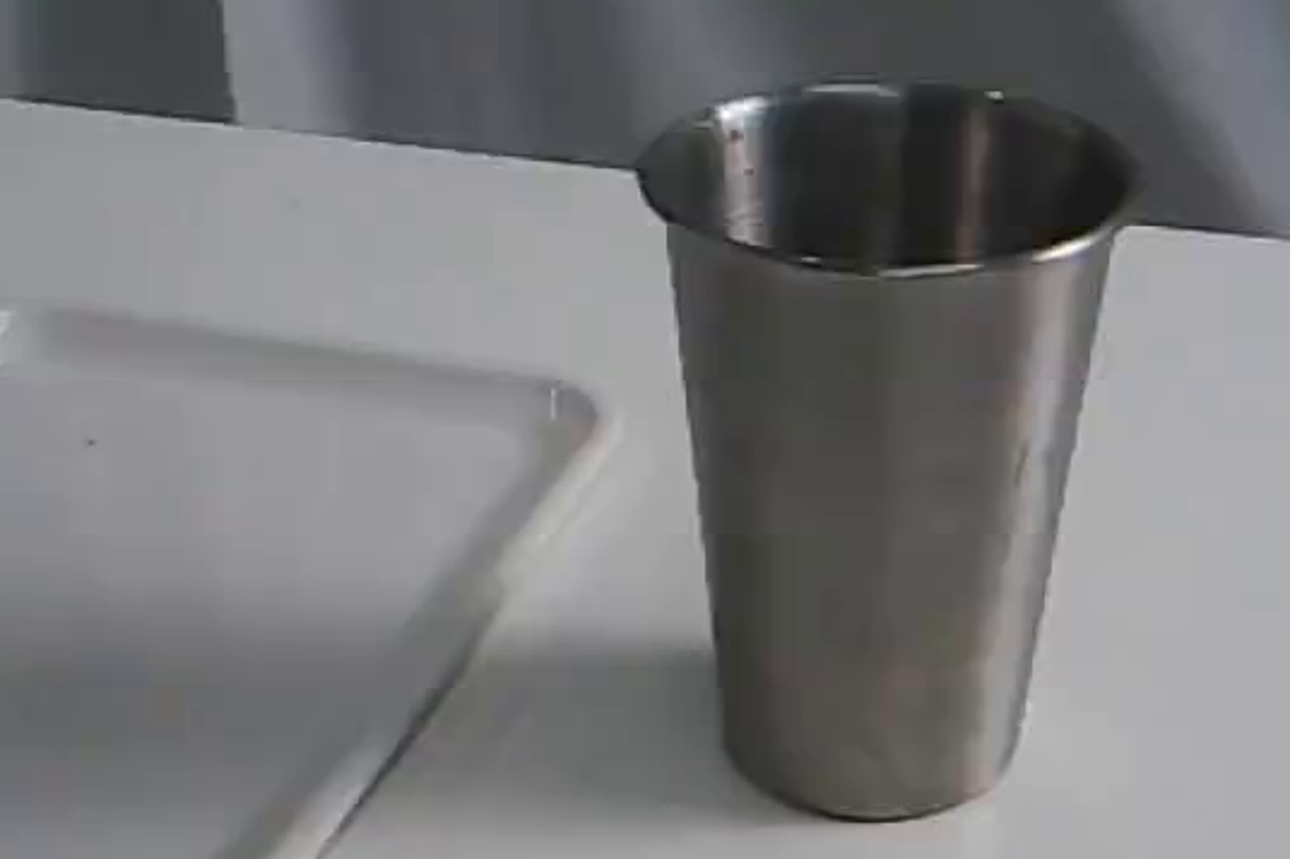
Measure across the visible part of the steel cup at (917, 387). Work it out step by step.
Physical size ≈ 14.2 cm
Edges: (872, 85), (980, 796)
Size in pixels = √((980 − 872)² + (796 − 85)²) = 719 px
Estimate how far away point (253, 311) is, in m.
0.610
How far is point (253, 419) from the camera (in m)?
0.558
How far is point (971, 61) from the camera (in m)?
1.142
